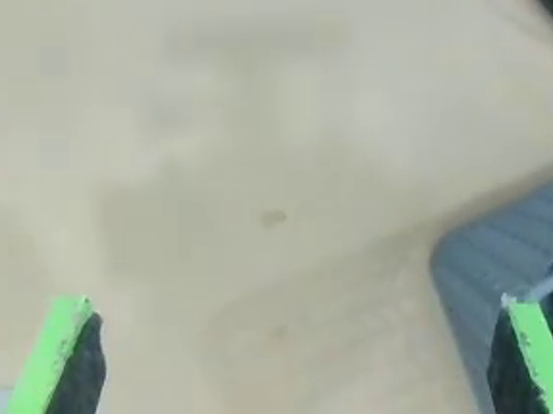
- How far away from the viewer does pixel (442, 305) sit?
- 36.5 centimeters
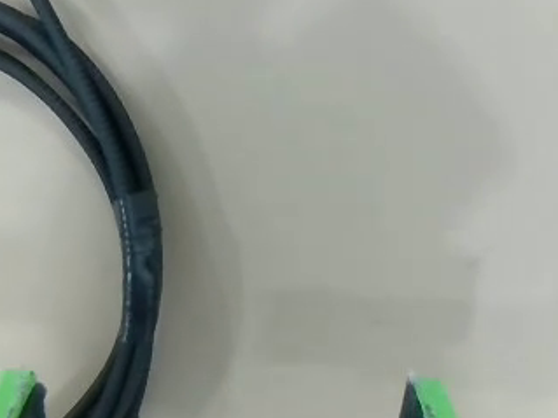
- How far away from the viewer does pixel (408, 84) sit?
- 17.3 centimeters
